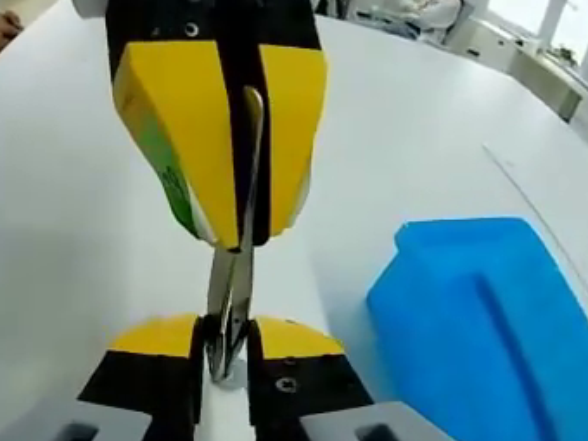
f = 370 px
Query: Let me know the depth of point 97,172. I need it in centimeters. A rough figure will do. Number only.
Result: 20
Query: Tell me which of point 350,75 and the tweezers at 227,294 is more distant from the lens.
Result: point 350,75
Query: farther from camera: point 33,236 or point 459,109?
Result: point 459,109
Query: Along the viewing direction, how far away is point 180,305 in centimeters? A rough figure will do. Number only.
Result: 16
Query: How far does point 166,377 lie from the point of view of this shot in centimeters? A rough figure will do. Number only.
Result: 8
